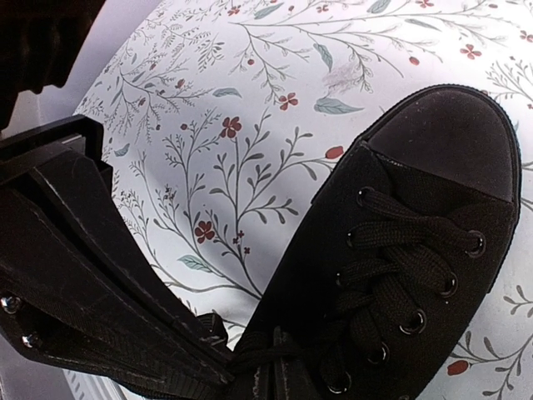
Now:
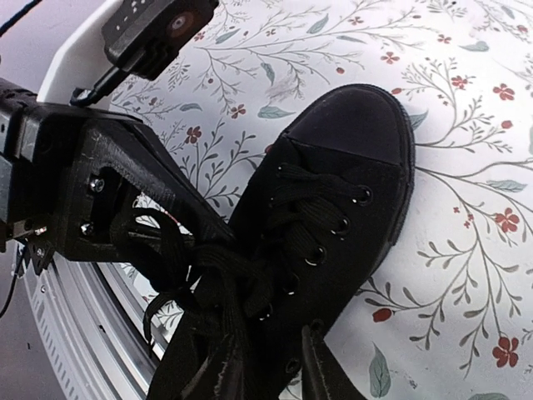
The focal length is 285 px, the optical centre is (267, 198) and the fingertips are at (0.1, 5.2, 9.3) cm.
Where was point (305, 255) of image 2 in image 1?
[400, 321]
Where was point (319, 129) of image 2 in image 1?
[414, 143]
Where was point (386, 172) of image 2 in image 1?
[500, 213]
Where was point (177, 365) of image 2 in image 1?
out of view
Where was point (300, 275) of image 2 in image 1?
[390, 345]
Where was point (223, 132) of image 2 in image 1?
[270, 126]
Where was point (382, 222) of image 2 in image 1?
[489, 275]
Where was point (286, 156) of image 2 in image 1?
[371, 176]
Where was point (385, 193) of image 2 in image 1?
[497, 240]
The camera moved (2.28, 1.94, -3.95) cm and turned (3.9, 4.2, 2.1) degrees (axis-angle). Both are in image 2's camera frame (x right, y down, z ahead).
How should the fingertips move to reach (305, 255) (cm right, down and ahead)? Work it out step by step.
Same point in image 1: (400, 321)
Lens distortion: too large to triangulate
Estimated depth ≈ 11.6 cm
Right of the camera = (x − centre x) × depth / focal length = (305 − 267) × 11.6 / 285 = 1.5 cm
Down from the camera = (y − centre y) × depth / focal length = (255 − 198) × 11.6 / 285 = 2.3 cm
Offset = (right, down, depth) − fingertips = (1.5, 2.3, 11.6) − (0.1, 5.2, 9.3) = (1.4, -2.9, 2.3) cm
Between the fingers? no
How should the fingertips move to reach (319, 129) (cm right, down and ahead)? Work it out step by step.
Same point in image 1: (414, 143)
Lens distortion: too large to triangulate
Estimated depth ≈ 14.5 cm
Right of the camera = (x − centre x) × depth / focal length = (319 − 267) × 14.5 / 285 = 2.6 cm
Down from the camera = (y − centre y) × depth / focal length = (129 − 198) × 14.5 / 285 = -3.5 cm
Offset = (right, down, depth) − fingertips = (2.6, -3.5, 14.5) − (0.1, 5.2, 9.3) = (2.5, -8.7, 5.2) cm
Between the fingers? no
